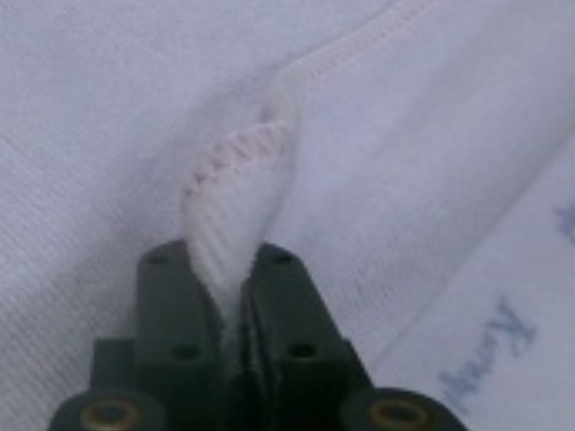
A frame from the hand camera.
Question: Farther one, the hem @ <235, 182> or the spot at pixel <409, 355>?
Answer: spot at pixel <409, 355>

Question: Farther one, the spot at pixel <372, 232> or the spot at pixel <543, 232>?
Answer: spot at pixel <543, 232>

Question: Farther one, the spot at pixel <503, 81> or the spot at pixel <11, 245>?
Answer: spot at pixel <503, 81>

